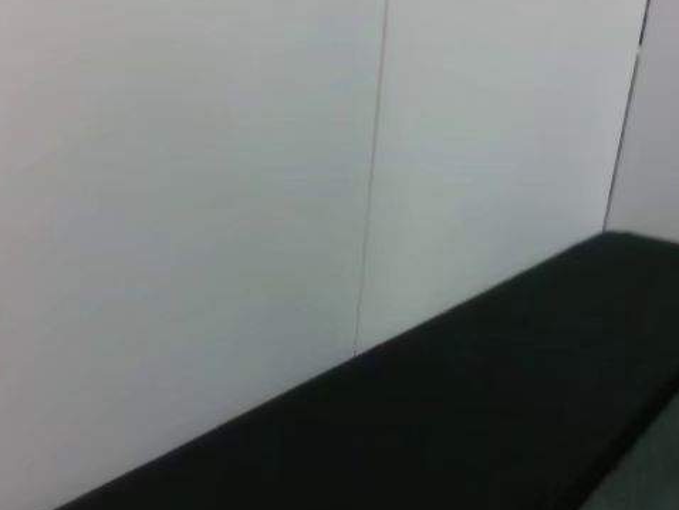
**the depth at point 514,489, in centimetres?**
43.5cm

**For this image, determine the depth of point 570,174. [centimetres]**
76.9cm

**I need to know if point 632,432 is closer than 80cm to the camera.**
yes

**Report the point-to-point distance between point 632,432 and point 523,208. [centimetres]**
25.8cm

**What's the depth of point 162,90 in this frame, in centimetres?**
38.6cm

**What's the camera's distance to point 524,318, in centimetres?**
63.8cm

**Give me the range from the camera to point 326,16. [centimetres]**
45.8cm

